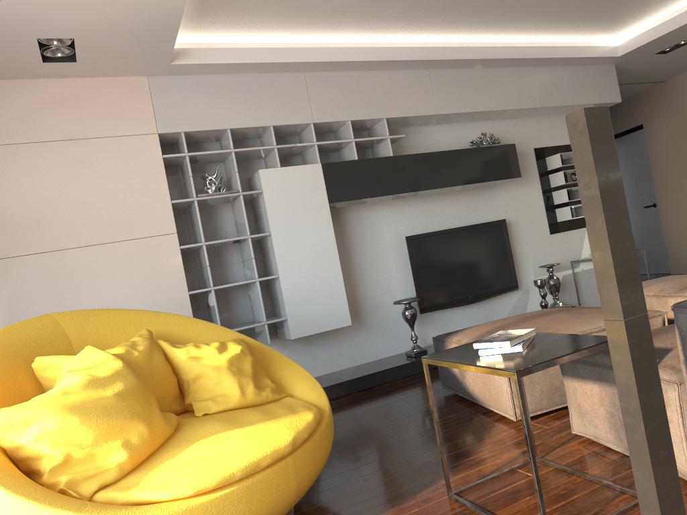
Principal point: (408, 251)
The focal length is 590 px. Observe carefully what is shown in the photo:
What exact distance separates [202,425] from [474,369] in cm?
111

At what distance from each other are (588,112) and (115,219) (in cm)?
335

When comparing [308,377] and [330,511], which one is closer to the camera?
[330,511]

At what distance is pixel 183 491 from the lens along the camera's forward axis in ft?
6.07

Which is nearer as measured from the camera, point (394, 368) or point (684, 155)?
point (394, 368)

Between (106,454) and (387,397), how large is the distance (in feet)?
7.81

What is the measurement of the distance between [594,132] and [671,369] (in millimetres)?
975

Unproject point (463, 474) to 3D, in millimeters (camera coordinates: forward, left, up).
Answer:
(2516, -233, -950)

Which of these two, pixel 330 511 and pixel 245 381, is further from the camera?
pixel 245 381

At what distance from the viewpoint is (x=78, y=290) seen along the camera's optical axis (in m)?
3.77

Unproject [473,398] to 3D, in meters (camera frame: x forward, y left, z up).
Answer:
(3.46, -0.38, -0.86)

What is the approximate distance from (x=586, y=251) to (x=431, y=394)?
173 inches

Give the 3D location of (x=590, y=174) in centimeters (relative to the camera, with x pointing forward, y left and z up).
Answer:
(160, -49, 21)

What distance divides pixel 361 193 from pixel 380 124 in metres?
0.66

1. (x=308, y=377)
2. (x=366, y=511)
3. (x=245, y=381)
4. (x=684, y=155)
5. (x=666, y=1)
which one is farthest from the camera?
(x=684, y=155)

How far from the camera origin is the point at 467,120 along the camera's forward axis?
221 inches

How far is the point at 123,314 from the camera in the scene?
9.34 feet

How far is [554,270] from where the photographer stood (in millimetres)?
6060

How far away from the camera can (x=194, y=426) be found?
230cm

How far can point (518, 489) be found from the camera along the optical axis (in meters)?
2.27

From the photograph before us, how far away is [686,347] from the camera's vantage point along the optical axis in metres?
1.86

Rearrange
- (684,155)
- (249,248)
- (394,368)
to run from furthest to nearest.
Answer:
(684,155), (394,368), (249,248)

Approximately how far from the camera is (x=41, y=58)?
139 inches
